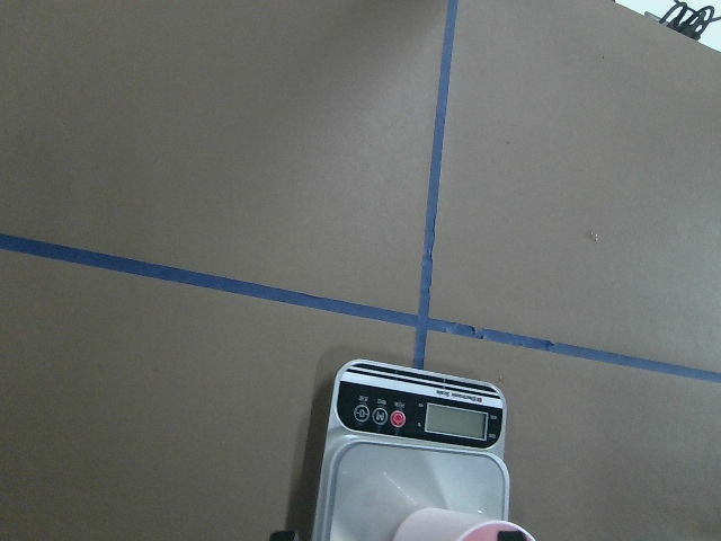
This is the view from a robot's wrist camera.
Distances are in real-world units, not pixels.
The distance from pixel [100, 260] to pixel [426, 157] is 11.0 inches.
The Euclidean distance from pixel [400, 399] to pixel [43, 139] measures 12.5 inches.
Between pixel [576, 211] and pixel [43, 139], the one that comes first in depth is pixel [43, 139].
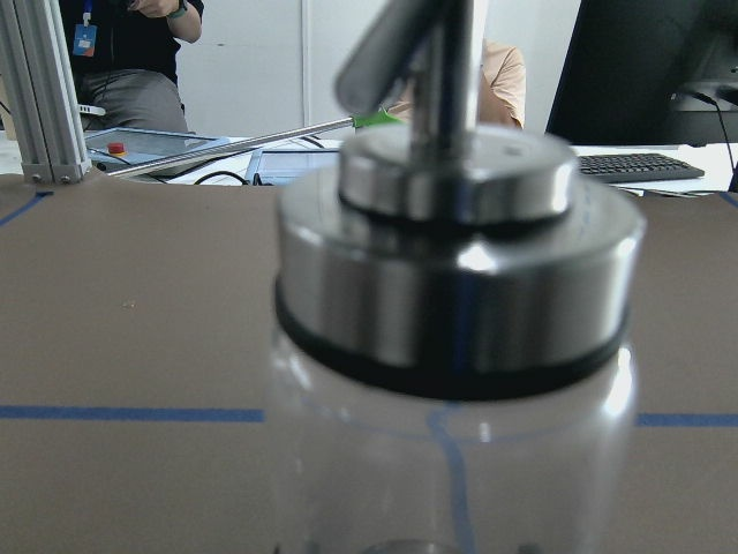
The distance from pixel [624, 414] to pixel [171, 341] is 11.2 inches.
The Euclidean distance from pixel [138, 249] to pixel [152, 394] measures 8.3 inches.
Between pixel [138, 249] and pixel [152, 394], the one that comes first in depth is pixel [152, 394].
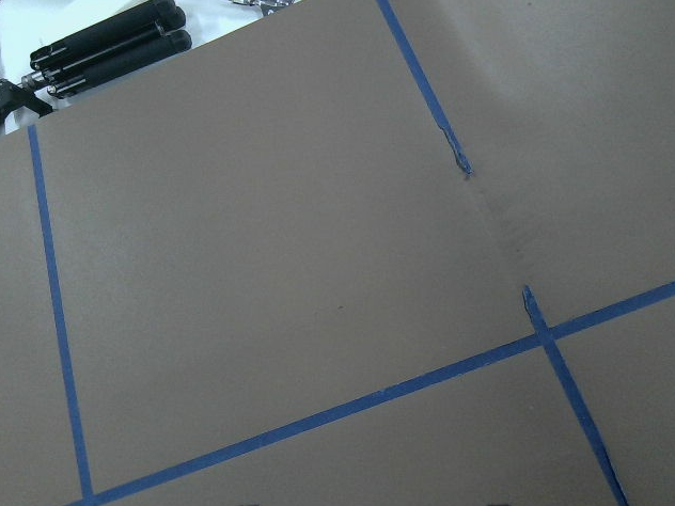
The distance from pixel [308, 17] to pixel [568, 472] is 18.7 inches.
The Euclidean distance from pixel [523, 21] to pixel [105, 394] measures 20.3 inches.
Between pixel [568, 472] and pixel [105, 394], the one that comes first in depth is pixel [568, 472].
